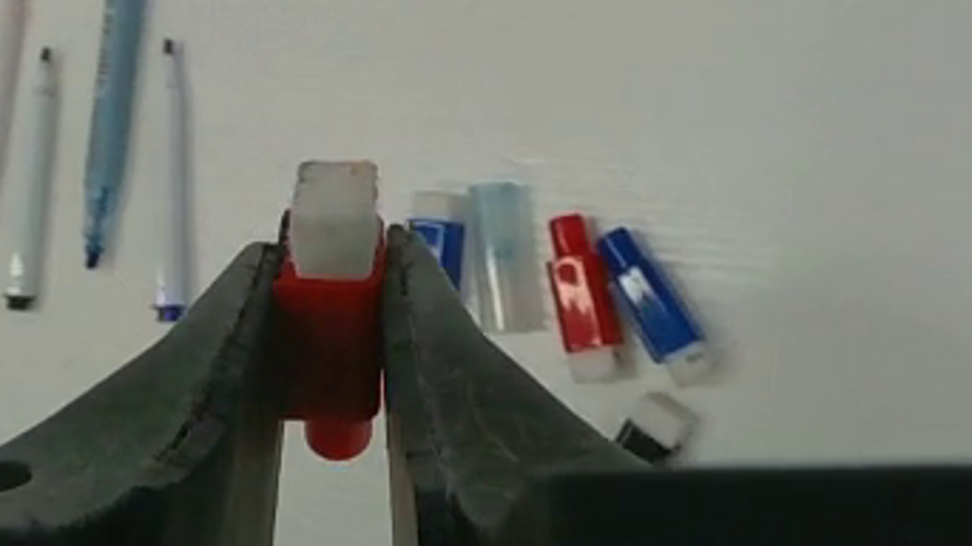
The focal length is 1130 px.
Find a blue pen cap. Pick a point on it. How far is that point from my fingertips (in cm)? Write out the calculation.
Where the fingertips would meet: at (335, 261), depth ≈ 14.9 cm
Blue pen cap: at (669, 334), depth ≈ 26.3 cm
Ahead = object depth - fingertip depth = 26.3 - 14.9 = 11.4 cm
Right of the fingertips ≈ 7.4 cm
Down from the fingertips ≈ 3.2 cm
Distance = √(ahead² + right² + down²) = √(11.4² + 7.4² + 3.2²) = 14.0 cm
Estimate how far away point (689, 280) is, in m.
0.273
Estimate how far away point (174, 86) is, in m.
0.353
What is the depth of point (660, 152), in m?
0.282
